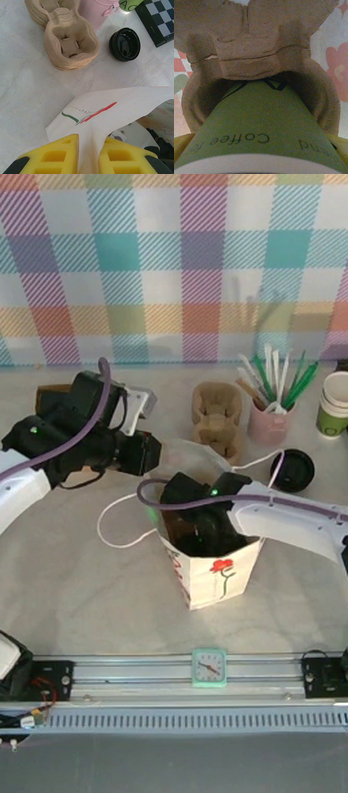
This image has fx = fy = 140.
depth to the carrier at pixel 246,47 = 3 inches
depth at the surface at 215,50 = 3 inches
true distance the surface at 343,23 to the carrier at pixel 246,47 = 3 inches
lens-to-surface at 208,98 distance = 4 inches
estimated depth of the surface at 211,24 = 3 inches
